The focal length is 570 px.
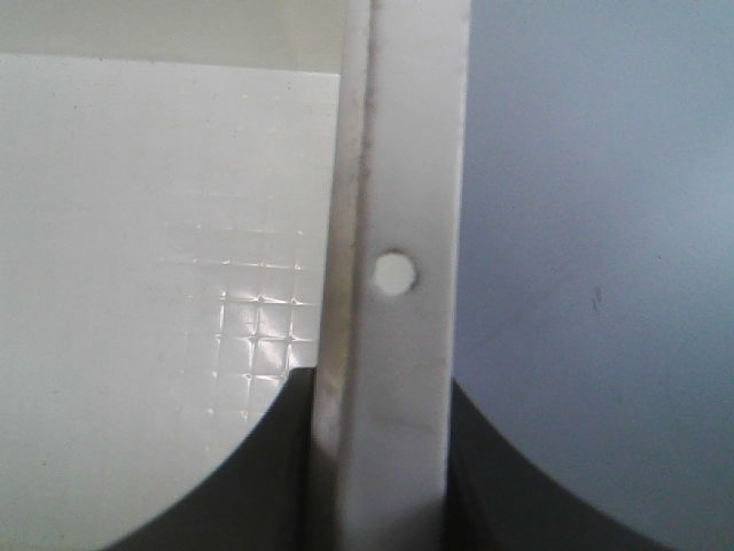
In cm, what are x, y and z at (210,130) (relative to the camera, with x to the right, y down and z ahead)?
(-9.9, -8.1, 36.0)

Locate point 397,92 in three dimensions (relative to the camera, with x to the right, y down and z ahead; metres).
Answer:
(0.004, -0.025, 0.086)

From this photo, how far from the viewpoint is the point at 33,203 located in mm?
348

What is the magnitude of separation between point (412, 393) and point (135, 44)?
0.32 meters

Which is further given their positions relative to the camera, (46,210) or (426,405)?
(46,210)

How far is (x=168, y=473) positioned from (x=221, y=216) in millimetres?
144

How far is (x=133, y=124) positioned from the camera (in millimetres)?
363

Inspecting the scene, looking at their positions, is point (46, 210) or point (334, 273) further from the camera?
point (46, 210)

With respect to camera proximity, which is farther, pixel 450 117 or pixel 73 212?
pixel 73 212

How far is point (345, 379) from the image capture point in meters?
0.08

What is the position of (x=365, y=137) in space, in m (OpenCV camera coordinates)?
(0.000, -0.018, 0.085)

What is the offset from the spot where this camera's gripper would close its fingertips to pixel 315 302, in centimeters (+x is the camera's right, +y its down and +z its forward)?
(-3.0, -0.5, 20.1)

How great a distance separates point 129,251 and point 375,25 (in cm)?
28.9

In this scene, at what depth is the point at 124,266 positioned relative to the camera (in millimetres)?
334

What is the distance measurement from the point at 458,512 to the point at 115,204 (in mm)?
325

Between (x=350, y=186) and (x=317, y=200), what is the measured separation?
0.27 metres

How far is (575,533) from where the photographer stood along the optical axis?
0.07 metres

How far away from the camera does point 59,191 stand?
349 millimetres

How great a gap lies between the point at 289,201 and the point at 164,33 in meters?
0.11

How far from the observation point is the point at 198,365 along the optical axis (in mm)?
313

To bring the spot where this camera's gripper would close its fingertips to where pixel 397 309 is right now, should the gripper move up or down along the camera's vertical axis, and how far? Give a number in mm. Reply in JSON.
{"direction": "up", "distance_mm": 23}

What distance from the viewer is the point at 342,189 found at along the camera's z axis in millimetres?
86

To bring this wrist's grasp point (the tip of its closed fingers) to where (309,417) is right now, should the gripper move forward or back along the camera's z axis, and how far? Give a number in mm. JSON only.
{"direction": "back", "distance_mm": 25}

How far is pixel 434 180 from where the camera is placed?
8.3 centimetres

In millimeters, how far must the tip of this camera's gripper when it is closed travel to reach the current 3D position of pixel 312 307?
203
